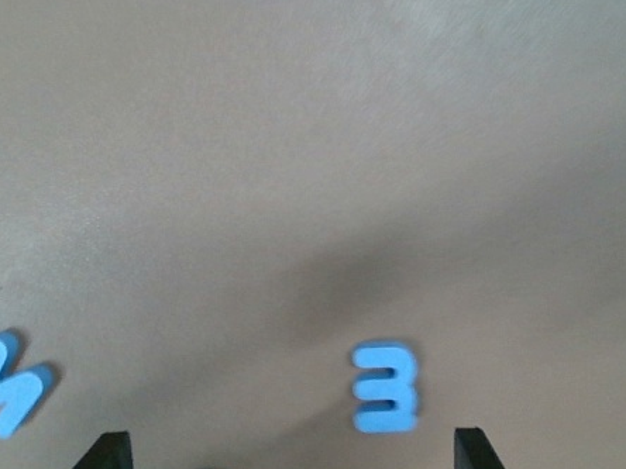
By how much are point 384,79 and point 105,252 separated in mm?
129

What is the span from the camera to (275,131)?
21.1cm

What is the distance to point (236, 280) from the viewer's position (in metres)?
0.221

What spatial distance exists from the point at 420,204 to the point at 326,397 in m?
0.089

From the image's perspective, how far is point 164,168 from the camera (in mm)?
215

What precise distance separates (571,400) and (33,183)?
9.33 inches

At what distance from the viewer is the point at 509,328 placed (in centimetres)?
22.1

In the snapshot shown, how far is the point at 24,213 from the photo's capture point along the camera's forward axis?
0.219 meters

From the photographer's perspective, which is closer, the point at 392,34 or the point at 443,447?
the point at 392,34

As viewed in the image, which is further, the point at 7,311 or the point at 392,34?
the point at 7,311

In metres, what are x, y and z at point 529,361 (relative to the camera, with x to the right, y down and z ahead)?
(0.090, 0.053, 0.223)

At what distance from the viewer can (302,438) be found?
230 mm

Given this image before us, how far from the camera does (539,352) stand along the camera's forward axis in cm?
22.2

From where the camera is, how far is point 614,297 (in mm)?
218

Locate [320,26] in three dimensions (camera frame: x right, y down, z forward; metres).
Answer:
(0.003, -0.078, 0.205)

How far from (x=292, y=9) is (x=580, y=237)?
0.143 meters

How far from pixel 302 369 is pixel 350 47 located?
0.130 meters

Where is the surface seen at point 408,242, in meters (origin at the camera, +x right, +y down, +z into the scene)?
(0.038, 0.003, 0.216)

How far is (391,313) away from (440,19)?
0.116m

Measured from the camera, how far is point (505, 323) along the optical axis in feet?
0.723
